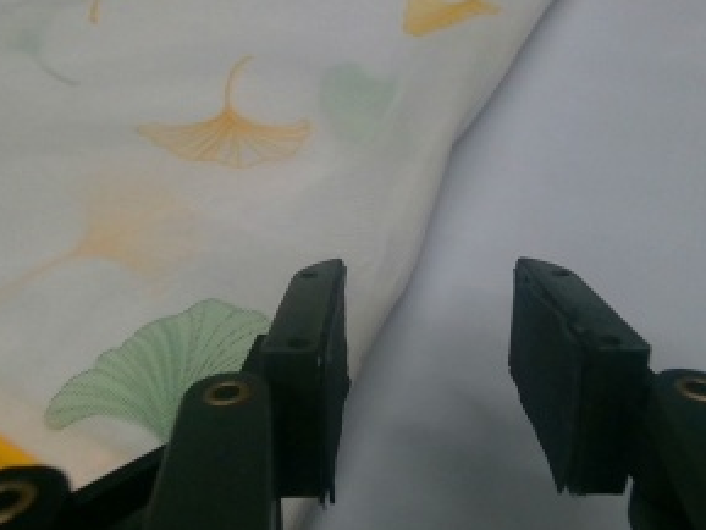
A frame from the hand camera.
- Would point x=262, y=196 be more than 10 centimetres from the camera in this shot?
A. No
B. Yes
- B
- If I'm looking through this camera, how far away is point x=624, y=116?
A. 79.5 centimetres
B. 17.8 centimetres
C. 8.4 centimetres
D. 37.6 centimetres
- B
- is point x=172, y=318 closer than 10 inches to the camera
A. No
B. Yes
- B
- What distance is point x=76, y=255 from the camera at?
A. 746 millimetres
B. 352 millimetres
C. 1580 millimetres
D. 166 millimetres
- D
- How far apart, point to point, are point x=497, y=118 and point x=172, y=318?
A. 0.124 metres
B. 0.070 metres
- A
